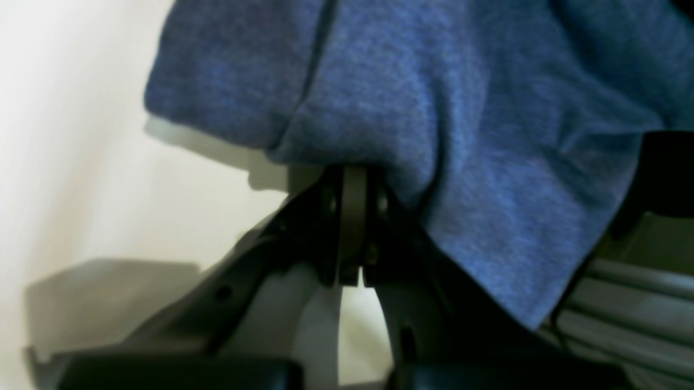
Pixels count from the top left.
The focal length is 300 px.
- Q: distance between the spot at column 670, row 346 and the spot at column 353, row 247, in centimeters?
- 19.2 centimeters
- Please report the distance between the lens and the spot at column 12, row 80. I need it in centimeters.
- 7.5 centimeters
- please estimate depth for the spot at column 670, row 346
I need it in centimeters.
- 15.5 centimeters
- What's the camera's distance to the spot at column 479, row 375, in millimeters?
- 40 millimeters
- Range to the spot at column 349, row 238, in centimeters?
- 9.6 centimeters
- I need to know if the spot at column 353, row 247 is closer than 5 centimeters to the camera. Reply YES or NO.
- NO
